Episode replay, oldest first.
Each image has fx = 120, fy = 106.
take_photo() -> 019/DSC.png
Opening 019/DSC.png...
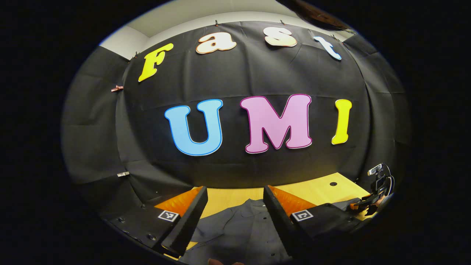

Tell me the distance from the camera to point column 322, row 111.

50.0 cm.

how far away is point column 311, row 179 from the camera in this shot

63.7 cm.

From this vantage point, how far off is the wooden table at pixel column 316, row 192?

50.5 cm.

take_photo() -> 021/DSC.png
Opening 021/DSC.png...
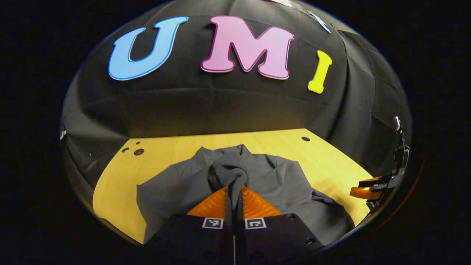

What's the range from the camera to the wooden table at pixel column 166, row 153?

39.9 cm.

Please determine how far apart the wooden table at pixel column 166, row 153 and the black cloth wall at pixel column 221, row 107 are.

30.3 cm.

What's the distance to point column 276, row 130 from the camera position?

63.1 cm.

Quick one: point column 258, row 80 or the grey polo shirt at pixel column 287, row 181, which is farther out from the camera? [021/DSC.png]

Point column 258, row 80.

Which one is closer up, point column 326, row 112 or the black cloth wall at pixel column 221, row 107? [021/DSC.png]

The black cloth wall at pixel column 221, row 107.

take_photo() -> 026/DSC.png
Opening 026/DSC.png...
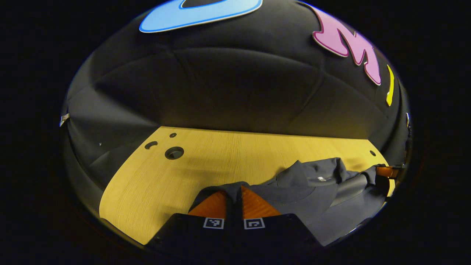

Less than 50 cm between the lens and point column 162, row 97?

Yes.

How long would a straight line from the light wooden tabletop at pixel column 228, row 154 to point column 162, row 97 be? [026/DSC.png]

23.4 cm.

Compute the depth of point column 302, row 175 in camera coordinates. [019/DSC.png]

62.9 cm.

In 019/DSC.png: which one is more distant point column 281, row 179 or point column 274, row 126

Point column 281, row 179.

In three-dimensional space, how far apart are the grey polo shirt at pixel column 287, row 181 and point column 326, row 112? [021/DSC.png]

65.5 cm.

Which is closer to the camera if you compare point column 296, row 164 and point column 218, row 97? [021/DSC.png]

Point column 296, row 164.

